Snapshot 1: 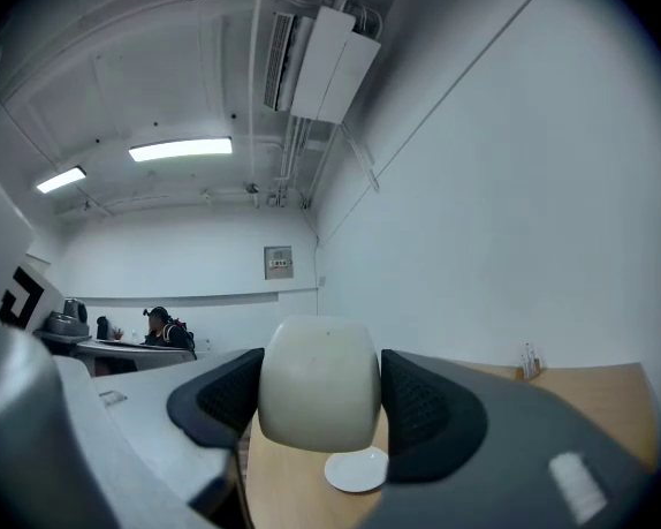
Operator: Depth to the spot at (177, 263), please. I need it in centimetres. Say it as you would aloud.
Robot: two hundred three centimetres
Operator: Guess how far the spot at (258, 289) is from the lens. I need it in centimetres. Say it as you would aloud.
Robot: two hundred thirty-three centimetres
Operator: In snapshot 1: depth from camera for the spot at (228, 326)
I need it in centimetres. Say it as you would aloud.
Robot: two hundred twelve centimetres
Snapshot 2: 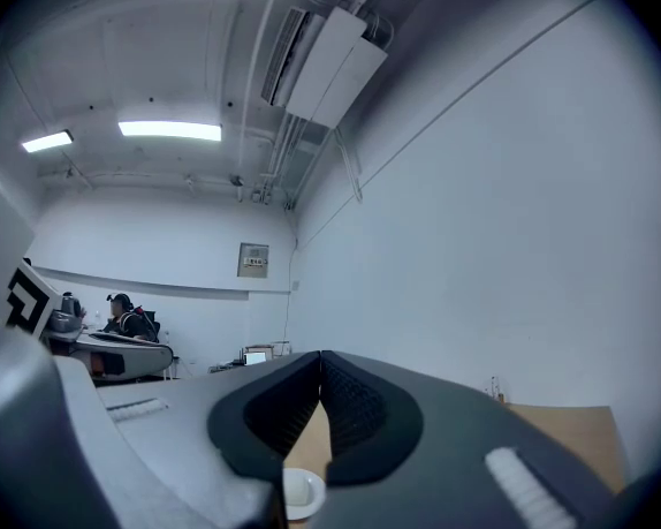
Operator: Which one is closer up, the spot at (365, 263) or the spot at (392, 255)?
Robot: the spot at (392, 255)
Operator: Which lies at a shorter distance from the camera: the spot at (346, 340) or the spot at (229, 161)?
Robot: the spot at (346, 340)
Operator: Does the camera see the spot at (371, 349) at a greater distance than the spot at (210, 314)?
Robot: no
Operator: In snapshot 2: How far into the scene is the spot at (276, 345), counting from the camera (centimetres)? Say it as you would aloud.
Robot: two hundred sixteen centimetres
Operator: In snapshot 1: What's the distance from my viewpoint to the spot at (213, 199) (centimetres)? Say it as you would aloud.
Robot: two hundred twenty-eight centimetres
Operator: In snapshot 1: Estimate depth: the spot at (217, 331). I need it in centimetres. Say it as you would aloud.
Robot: two hundred five centimetres
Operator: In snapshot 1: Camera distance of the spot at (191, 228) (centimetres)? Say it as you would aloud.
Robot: two hundred nineteen centimetres
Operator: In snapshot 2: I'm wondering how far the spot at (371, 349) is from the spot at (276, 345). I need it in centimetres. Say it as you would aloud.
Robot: one hundred sixty centimetres
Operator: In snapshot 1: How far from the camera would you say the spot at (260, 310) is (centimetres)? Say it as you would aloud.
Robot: two hundred thirty-one centimetres
